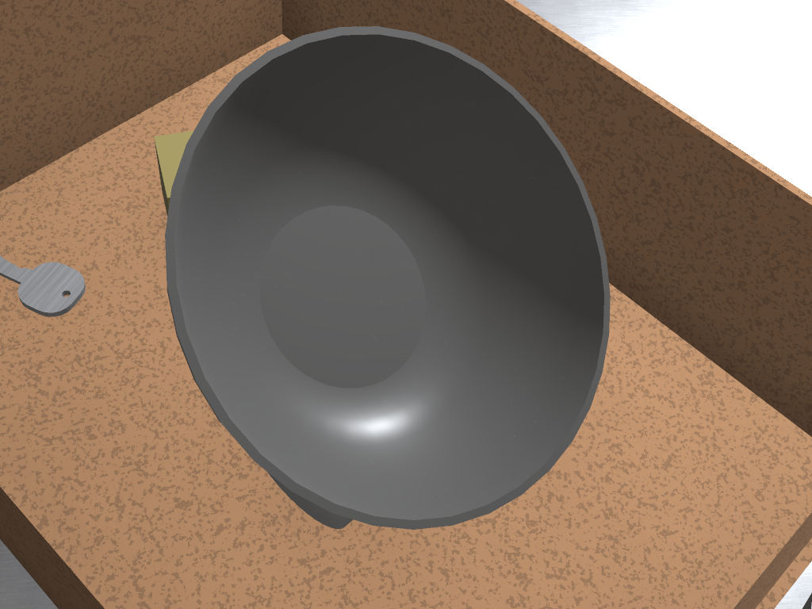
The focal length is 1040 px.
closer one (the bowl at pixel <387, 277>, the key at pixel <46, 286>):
bowl
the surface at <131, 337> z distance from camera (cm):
48.9
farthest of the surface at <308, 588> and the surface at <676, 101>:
surface at <676, 101>
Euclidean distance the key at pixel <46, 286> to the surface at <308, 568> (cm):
18.8
